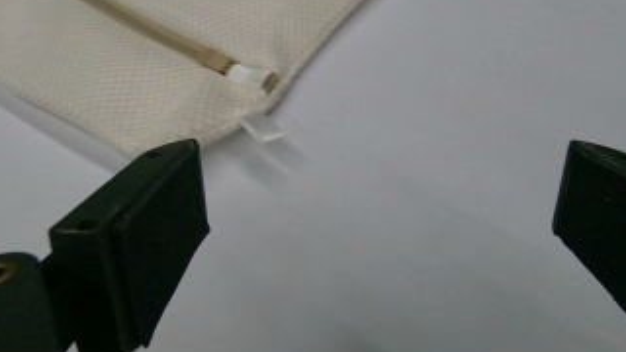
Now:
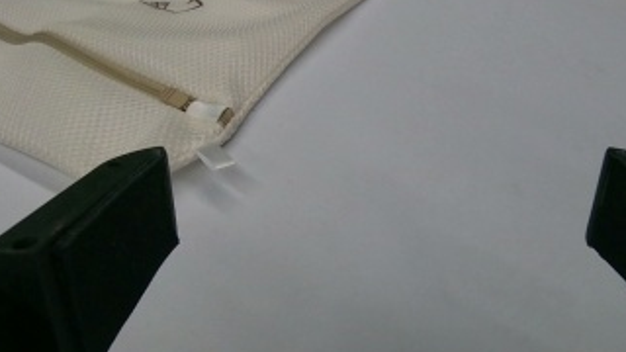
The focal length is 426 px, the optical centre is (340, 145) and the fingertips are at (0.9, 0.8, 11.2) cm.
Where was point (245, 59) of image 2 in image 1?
[290, 20]
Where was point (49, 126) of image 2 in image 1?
[80, 85]
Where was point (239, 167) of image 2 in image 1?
[286, 139]
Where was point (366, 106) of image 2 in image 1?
[421, 76]
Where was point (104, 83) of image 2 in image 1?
[138, 41]
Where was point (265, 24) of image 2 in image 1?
out of view
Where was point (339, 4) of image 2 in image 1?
out of view
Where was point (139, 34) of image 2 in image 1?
out of view
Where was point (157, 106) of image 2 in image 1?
[195, 68]
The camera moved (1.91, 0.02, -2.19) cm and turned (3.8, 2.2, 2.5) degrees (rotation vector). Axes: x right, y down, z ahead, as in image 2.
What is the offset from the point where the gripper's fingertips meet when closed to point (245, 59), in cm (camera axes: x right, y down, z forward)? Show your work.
In image 1: (290, 20)
Lens distortion: small
With the camera's turn undone = (290, 20) rotated by (-3.8, -2.2, -2.5) degrees = (270, 52)
Disparity in x = 270 - 245 = 25 px
Pixels from centre = 270 - 340 = -70 px
Depth = (focal length * move right - pixels from centre * move ahead) / disparity = (426 * 1.91 - (-70) * (-2.19)) / 25 = (813.66 - 153.3) / 25 = 660.36 / 25 = 26.4 cm
Right of the camera = (x - centre x) * depth / focal length = (245 - 340) * 26.4 / 426 = -5.9 cm
Down from the camera = (y - centre y) * depth / focal length = (59 - 145) * 26.4 / 426 = -5.3 cm
From the fingertips = (right, down, depth) - fingertips = (-5.9, -5.3, 26.4) - (0.9, 0.8, 11.2) = (-6.8, -6.1, 15.2) cm
Would closing now pinch that exact spot? no
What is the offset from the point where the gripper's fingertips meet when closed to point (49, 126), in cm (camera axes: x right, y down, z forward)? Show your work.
In image 1: (80, 85)
Lens distortion: small
With the camera's turn undone = (80, 85) rotated by (-3.8, -2.2, -2.5) degrees = (57, 124)
Disparity in x = 57 - 49 = 8 px, too small to triangulate
Depth ~ 22.7 cm
Right of the camera ~ -15.7 cm
Down from the camera ~ -1.1 cm
From the fingertips = (right, down, depth) - fingertips = (-15.7, -1.1, 22.7) - (0.9, 0.8, 11.2) = (-16.6, -1.9, 11.5) cm
Would closing now pinch that exact spot? no
